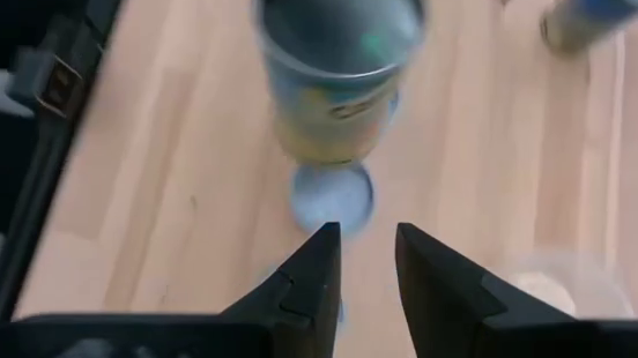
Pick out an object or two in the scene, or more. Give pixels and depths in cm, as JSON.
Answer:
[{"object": "green-yellow label", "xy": [331, 114], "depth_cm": 14.9}]

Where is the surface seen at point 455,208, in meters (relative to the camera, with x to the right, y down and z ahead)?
(0.124, 0.027, 0.334)

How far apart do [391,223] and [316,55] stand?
21.9 centimetres

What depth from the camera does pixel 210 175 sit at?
36.8 cm

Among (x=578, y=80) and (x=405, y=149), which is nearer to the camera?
(x=405, y=149)

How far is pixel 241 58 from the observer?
1.288ft

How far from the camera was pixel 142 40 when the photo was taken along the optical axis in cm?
39.1

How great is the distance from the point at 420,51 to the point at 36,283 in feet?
1.356

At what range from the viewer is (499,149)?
1.296ft

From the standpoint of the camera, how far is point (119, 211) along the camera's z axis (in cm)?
35.7

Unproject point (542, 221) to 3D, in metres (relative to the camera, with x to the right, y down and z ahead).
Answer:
(0.238, 0.045, 0.384)

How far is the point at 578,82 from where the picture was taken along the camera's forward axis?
0.417 metres

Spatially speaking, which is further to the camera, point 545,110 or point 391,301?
point 545,110

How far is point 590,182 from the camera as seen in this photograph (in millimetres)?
396

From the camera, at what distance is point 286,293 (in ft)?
0.210

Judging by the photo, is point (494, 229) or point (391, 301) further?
point (494, 229)

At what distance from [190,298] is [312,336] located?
1.045 ft

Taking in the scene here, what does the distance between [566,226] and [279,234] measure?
0.304m
